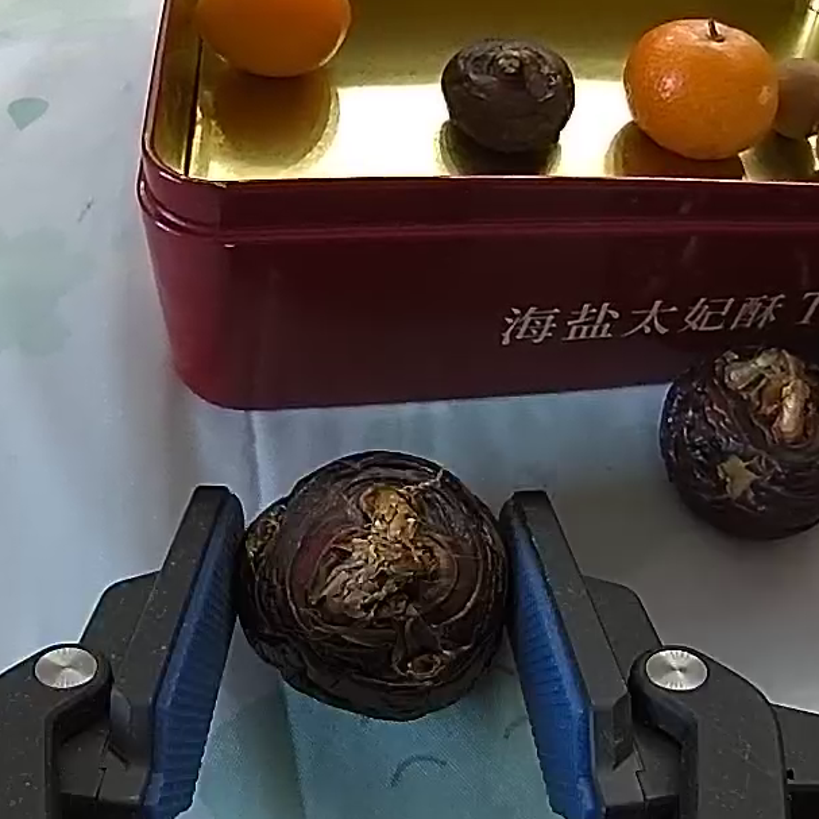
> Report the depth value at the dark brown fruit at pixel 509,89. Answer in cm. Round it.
20 centimetres
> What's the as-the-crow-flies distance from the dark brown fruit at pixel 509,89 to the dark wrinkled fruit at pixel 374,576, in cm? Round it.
13 centimetres
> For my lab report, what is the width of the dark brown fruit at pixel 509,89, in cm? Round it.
3 centimetres
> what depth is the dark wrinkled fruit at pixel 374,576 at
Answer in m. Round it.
0.10 metres
